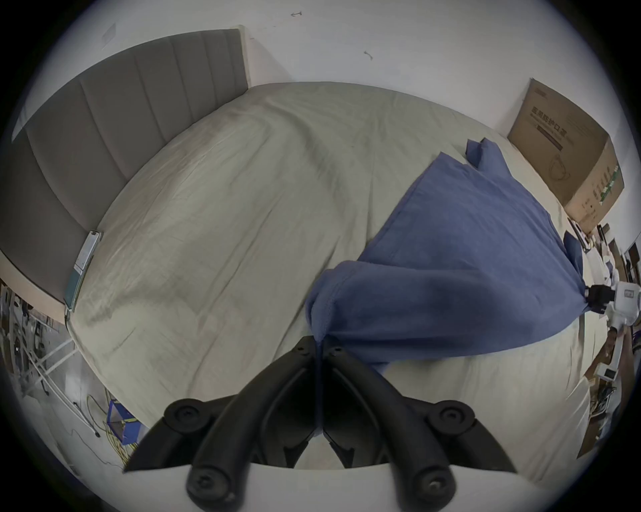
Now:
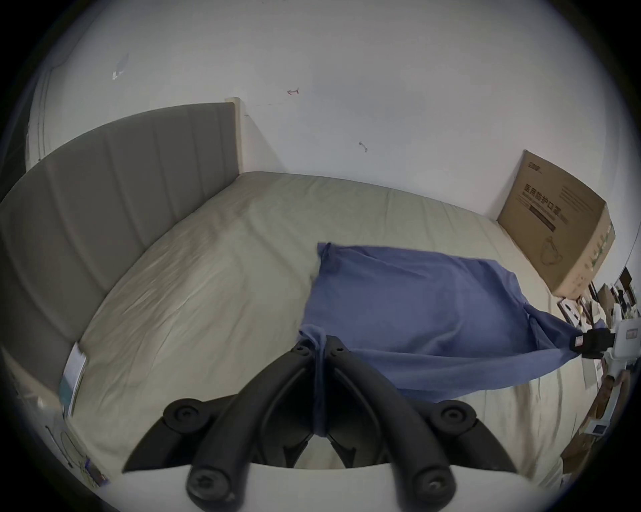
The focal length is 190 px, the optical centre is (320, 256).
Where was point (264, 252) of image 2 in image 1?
[283, 115]
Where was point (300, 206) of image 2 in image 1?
[312, 95]
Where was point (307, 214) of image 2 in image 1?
[320, 98]
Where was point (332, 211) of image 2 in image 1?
[342, 97]
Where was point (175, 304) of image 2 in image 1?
[202, 153]
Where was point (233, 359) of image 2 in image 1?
[258, 166]
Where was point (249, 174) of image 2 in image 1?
[257, 87]
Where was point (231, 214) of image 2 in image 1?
[248, 105]
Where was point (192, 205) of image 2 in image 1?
[208, 110]
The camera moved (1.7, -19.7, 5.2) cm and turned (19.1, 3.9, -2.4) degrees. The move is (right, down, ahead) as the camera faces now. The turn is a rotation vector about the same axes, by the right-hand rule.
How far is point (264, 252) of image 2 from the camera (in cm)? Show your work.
Same point in image 1: (283, 115)
Lens distortion: too large to triangulate
Estimated depth ≈ 40.0 cm
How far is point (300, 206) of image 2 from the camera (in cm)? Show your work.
Same point in image 1: (312, 95)
Lens distortion: too large to triangulate
Estimated depth ≈ 57.9 cm
